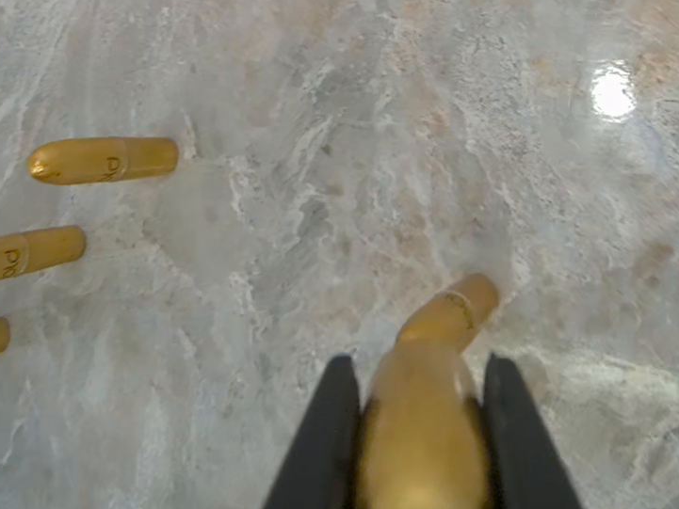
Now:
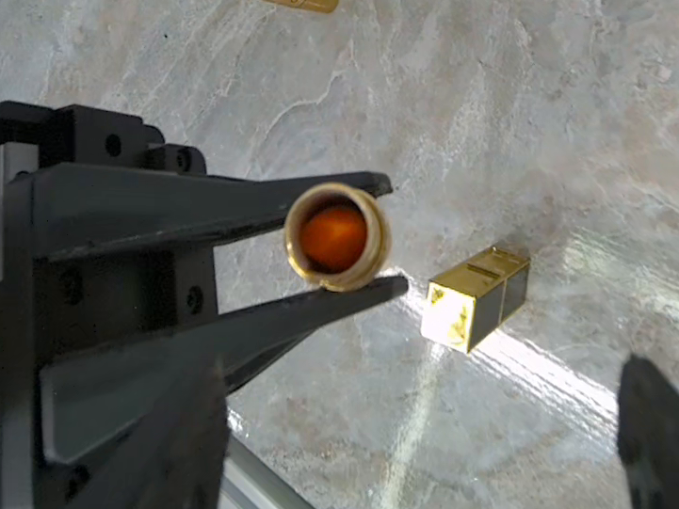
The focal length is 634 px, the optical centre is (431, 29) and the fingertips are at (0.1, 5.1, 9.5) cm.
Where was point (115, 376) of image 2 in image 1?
out of view
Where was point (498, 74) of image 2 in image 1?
[171, 396]
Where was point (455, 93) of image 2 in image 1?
[134, 426]
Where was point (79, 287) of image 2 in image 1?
out of view
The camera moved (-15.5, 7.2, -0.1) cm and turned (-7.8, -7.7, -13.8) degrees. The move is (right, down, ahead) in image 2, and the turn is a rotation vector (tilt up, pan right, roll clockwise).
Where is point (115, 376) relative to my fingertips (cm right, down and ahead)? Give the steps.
In image 1: out of view, so can't triangulate
Estimated depth ~ 14.5 cm
Right of the camera ~ -7.2 cm
Down from the camera ~ 7.4 cm
Offset = (right, down, depth) - fingertips = (-7.2, 7.4, 14.5) - (0.1, 5.1, 9.5) = (-7.3, 2.3, 5.0) cm
Between the fingers? no
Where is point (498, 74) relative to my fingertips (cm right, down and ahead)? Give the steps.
In image 1: (171, 396)
Lens distortion: small
Without the rotation = (171, 396) rotated by (7.8, 7.7, 13.8) degrees = (216, 221)
Shift in x = 216 - 498 = -282 px
Pixels from centre = 216 - 431 = -215 px
Depth = (focal length * move right - pixels from centre * move ahead) / shift = (634 * (-15.5) - (-215) * (-0.1)) / (-282) = (-9827 - 21.5) / (-282) = -9848.5 / (-282) = 34.9 cm
Right of the camera = (x - centre x) * depth / focal length = (498 - 431) * 34.9 / 634 = 3.7 cm
Down from the camera = (y - centre y) * depth / focal length = (74 - 29) * 34.9 / 634 = 2.5 cm
Offset = (right, down, depth) - fingertips = (3.7, 2.5, 34.9) - (0.1, 5.1, 9.5) = (3.6, -2.6, 25.4) cm
Between the fingers? no
